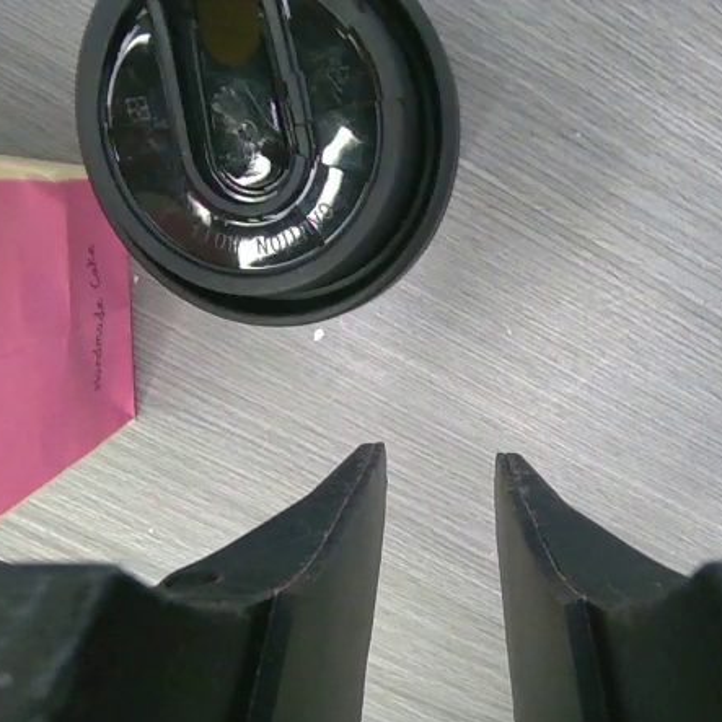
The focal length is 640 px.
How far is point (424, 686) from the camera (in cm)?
34.2
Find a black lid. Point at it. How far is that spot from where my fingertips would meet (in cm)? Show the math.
Where the fingertips would meet: pixel (437, 467), depth ~ 14.9 cm
Black lid: pixel (271, 139), depth ~ 13.4 cm
Forward = object depth - fingertip depth = 13.4 - 14.9 = -1.5 cm
Right of the fingertips ~ -3.5 cm
Down from the fingertips ~ -7.1 cm
Distance = sqrt(forward**2 + right**2 + down**2) = sqrt((-1.5)**2 + (-3.5)**2 + (-7.1)**2) = 8.1 cm
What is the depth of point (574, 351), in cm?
27.6
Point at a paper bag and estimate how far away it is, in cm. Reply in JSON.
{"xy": [28, 302], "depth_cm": 19.2}
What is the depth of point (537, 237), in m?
0.259
